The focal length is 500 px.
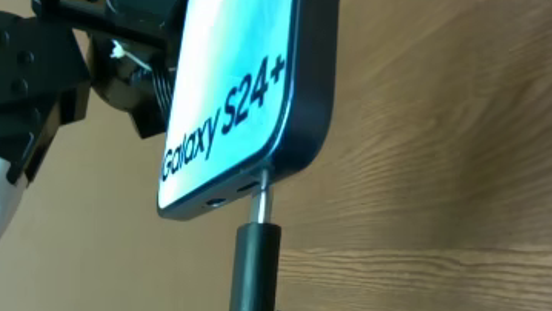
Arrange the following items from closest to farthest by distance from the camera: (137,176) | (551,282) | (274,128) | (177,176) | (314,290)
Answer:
(274,128) → (177,176) → (551,282) → (314,290) → (137,176)

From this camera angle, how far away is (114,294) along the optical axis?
78.6 centimetres

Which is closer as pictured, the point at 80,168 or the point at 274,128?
the point at 274,128

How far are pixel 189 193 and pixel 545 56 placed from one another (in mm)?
348

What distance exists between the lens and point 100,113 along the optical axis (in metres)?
0.832

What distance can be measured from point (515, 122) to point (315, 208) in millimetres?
319

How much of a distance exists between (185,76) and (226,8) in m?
0.028

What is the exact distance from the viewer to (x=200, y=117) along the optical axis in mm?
108

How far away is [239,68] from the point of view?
3.57 inches

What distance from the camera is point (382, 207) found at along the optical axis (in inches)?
20.44

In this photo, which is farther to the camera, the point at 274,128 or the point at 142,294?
the point at 142,294

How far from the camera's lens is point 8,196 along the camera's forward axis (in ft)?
0.739

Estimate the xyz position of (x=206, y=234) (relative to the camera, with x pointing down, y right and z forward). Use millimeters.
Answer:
(139, -121, 863)

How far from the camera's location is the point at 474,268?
0.390m

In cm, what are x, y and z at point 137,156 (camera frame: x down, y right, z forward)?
(0.2, -23.7, 84.6)

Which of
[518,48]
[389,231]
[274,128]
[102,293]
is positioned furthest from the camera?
[102,293]

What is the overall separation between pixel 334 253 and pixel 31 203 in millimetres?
487

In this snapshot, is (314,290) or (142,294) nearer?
(314,290)

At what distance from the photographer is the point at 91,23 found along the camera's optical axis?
0.187 metres

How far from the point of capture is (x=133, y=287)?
79.8 centimetres

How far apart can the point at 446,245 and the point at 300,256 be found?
284 millimetres

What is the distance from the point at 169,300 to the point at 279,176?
2.603 feet

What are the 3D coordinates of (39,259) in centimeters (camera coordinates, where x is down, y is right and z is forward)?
(16.2, -37.1, 75.8)
